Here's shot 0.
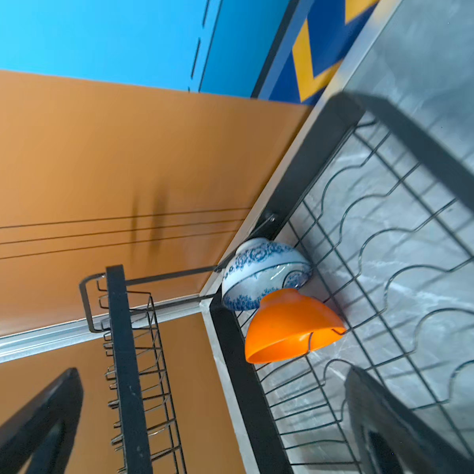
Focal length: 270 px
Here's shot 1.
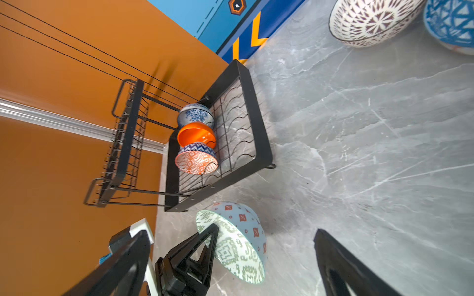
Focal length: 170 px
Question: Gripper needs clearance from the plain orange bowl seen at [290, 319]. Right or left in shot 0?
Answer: left

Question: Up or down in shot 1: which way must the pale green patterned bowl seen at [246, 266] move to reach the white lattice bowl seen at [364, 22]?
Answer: up

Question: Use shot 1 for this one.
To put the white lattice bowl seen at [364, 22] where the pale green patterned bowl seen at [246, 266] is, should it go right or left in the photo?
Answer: left

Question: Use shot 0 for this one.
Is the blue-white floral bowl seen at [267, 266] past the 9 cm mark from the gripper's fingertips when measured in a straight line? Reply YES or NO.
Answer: YES

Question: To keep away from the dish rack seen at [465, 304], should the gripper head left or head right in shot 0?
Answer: left

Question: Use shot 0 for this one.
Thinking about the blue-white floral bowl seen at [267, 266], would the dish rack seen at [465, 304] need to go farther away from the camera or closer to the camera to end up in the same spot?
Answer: farther

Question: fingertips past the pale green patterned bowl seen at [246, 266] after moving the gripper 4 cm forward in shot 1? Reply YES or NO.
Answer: NO

